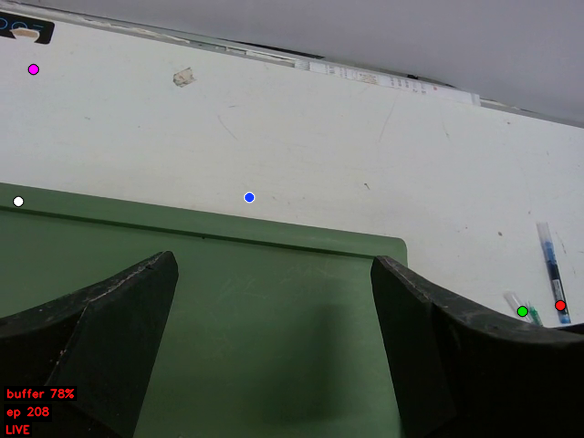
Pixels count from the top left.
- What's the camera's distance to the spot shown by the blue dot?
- 412mm.
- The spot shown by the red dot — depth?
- 475mm.
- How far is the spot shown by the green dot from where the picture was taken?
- 460mm.
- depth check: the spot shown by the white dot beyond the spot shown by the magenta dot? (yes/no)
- No.
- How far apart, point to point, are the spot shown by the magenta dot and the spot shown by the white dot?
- 347mm.
